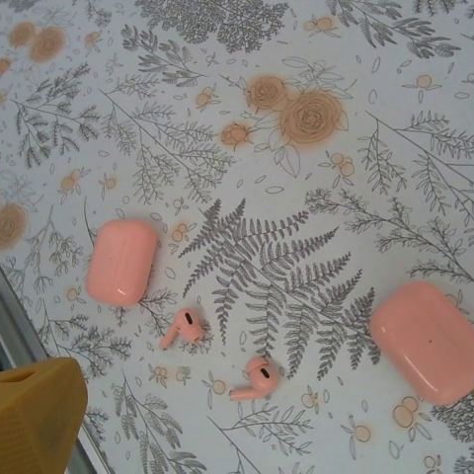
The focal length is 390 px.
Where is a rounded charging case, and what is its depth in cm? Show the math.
Location: (431, 341)
Edges: (399, 372), (462, 314)
Size in pixels = √((462 − 399)² + (372 − 314)²) = 86 px
Real size ≈ 4.4 cm
Depth = focal length × real size / size in pixels = 390 × 4.4 / 86 = 20.0 cm
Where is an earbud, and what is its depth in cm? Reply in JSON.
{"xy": [255, 377], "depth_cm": 22.3}
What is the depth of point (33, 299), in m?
0.30
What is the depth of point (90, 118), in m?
0.33
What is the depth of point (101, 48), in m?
0.35
